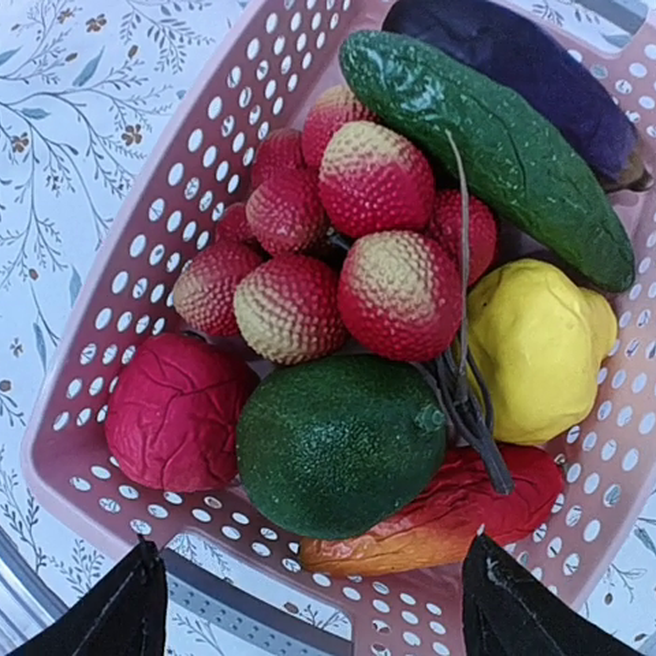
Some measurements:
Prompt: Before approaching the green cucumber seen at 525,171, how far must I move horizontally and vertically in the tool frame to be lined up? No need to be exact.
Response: Right: 7 centimetres / up: 7 centimetres

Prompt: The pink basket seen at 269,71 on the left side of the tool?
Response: Yes

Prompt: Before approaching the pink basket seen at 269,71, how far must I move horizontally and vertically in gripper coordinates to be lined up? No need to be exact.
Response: Left: 2 centimetres / up: 11 centimetres

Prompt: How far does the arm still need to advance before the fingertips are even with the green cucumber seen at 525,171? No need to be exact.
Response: 8 centimetres

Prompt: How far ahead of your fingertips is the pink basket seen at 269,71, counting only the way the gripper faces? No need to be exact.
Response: 14 centimetres

